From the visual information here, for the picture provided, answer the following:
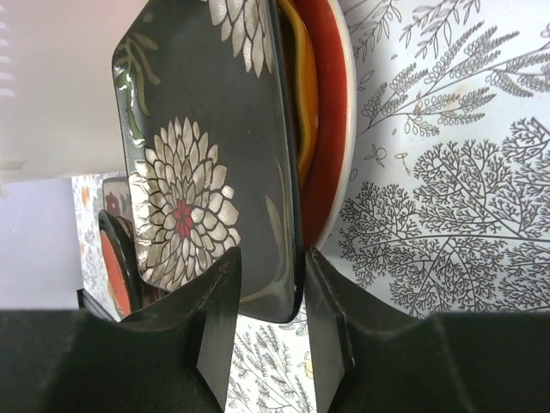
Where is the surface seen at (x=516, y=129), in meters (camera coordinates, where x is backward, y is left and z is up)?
(-0.125, -0.090, 0.030)

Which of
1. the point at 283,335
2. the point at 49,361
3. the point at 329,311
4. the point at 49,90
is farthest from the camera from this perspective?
the point at 49,90

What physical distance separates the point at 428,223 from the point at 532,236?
39mm

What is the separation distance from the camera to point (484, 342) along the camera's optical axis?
0.105ft

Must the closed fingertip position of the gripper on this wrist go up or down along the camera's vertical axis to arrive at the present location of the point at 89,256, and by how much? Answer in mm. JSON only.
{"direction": "down", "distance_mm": 83}

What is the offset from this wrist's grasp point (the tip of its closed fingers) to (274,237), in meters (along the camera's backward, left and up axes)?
(-0.016, -0.001, 0.006)

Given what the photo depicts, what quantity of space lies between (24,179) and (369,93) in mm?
295

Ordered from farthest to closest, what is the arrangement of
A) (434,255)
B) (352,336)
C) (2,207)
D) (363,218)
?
(2,207)
(363,218)
(434,255)
(352,336)

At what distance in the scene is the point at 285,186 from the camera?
0.143 metres

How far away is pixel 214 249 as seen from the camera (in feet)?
0.703

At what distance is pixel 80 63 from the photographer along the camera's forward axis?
0.279 metres

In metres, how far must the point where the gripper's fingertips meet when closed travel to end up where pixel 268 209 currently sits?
0.028

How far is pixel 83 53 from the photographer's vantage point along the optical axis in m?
0.280

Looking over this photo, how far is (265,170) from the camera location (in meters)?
0.167

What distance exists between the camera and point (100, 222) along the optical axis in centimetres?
43.6

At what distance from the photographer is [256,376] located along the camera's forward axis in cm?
27.6

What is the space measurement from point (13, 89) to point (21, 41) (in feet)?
0.119

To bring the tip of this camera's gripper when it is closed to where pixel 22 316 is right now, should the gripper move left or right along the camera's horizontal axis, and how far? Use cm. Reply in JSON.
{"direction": "left", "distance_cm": 2.5}

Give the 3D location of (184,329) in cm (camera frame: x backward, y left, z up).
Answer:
(-6.1, 1.7, -2.2)

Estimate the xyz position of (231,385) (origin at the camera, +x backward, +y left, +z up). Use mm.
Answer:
(-310, 40, -162)

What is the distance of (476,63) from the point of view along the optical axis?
132 mm

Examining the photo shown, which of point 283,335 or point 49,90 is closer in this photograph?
point 283,335

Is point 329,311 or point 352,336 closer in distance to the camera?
point 352,336

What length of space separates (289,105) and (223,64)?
7.4 centimetres

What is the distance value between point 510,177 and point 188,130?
18.2cm

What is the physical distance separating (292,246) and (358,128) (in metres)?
0.079

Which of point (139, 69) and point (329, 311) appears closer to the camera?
point (329, 311)
